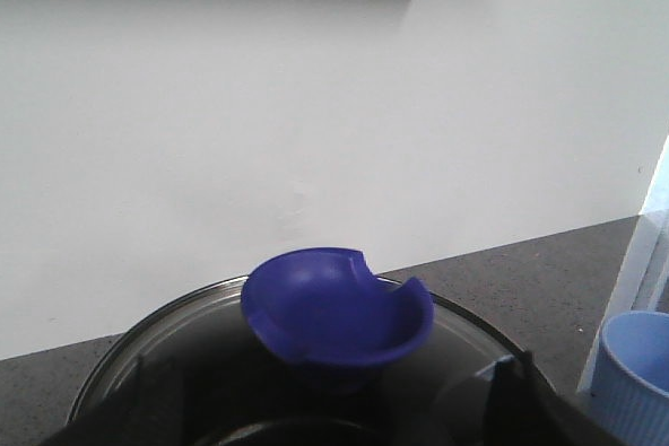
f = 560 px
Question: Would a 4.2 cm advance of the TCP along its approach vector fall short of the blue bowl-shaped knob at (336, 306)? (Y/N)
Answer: Y.

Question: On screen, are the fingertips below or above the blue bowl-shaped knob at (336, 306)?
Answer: Below.

